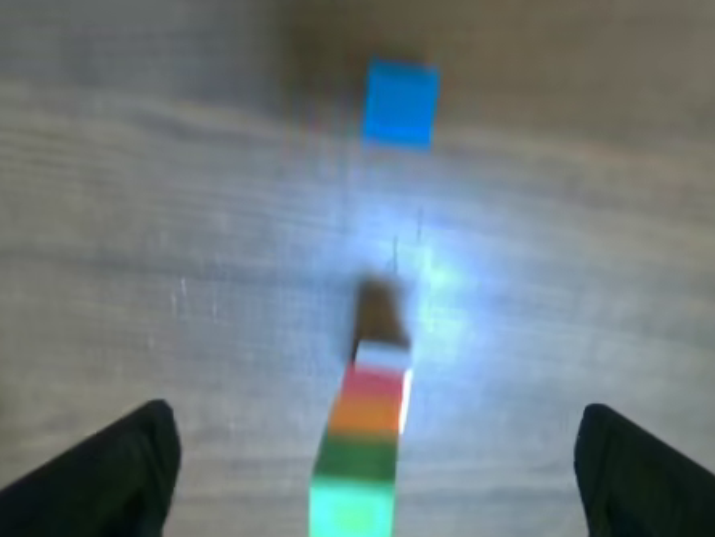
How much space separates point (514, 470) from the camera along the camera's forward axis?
0.268 m

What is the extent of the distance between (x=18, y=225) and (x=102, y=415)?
0.105 meters

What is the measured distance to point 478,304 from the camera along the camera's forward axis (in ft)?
0.798

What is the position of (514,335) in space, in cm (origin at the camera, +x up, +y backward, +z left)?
(-3.2, -24.6, -7.5)

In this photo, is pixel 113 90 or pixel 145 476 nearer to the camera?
pixel 145 476

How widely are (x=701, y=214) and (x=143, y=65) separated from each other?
25.1 cm

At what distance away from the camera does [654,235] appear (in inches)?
8.91

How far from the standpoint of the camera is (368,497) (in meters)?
0.154

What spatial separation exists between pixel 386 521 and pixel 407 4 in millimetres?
192

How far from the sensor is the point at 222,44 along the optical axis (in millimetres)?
224

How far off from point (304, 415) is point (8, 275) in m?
0.160

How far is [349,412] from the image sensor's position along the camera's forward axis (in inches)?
7.50

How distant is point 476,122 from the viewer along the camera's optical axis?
0.223 m

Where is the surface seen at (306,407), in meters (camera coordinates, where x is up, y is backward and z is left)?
(-0.071, -0.268, 0.026)

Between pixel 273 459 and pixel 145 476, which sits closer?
pixel 145 476

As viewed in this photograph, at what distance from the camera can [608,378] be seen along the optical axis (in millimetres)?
248

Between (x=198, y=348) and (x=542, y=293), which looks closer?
(x=542, y=293)

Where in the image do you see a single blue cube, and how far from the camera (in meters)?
(399, 103), 0.199 meters
